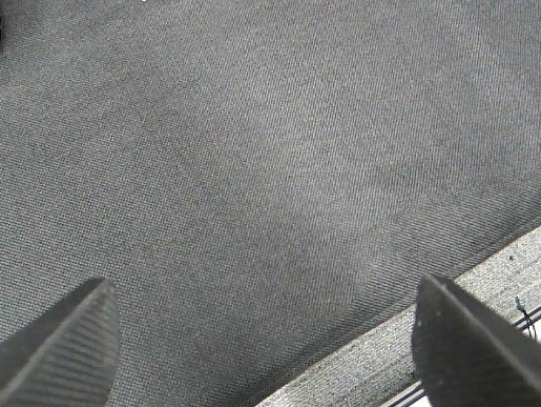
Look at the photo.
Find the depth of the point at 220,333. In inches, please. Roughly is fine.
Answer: It's 12 inches away.
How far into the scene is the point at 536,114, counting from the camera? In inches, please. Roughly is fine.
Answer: Roughly 14 inches.
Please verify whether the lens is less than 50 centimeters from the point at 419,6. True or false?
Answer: true
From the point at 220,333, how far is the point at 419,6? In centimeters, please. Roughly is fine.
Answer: Around 27 centimeters, point to point.
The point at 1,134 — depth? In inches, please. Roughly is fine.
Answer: 14 inches.
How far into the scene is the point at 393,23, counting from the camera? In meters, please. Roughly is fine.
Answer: That's 0.38 meters.
